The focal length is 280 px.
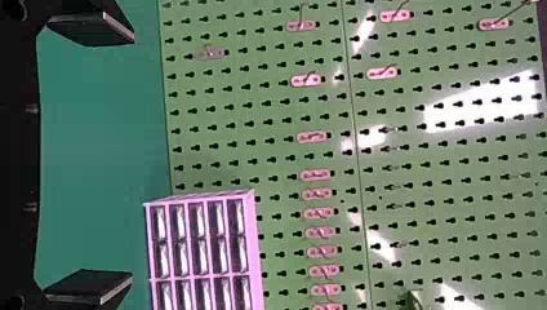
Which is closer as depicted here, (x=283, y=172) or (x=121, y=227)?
(x=121, y=227)

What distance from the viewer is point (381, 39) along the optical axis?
2.396ft

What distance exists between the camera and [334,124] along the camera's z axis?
728mm

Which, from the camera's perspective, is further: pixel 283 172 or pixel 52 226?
pixel 283 172

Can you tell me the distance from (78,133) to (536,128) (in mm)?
1017

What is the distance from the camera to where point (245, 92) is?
0.742 m

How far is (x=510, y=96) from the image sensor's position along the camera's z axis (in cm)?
71.2

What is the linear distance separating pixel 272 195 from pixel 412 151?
1.254 feet

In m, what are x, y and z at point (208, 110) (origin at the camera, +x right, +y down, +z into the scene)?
(-0.178, -0.129, 0.773)

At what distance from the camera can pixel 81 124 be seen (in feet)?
1.433

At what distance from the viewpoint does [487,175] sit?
27.95 inches

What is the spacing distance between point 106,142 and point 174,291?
332 millimetres

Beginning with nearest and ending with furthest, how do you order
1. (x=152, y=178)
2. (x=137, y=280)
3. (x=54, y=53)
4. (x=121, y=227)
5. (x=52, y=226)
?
(x=52, y=226)
(x=54, y=53)
(x=121, y=227)
(x=137, y=280)
(x=152, y=178)

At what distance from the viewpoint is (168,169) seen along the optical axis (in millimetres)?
733

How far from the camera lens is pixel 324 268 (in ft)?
2.362

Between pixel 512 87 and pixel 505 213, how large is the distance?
12.85 inches

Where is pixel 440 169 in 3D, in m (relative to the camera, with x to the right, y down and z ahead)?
(0.434, 0.033, 0.716)

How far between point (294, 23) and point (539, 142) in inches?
27.65

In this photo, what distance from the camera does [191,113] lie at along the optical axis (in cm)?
76.9

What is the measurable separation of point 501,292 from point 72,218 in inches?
37.63

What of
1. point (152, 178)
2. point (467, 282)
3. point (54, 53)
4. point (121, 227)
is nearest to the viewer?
point (54, 53)

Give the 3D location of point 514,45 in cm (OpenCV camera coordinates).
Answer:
(62.4, -28.7, 71.4)
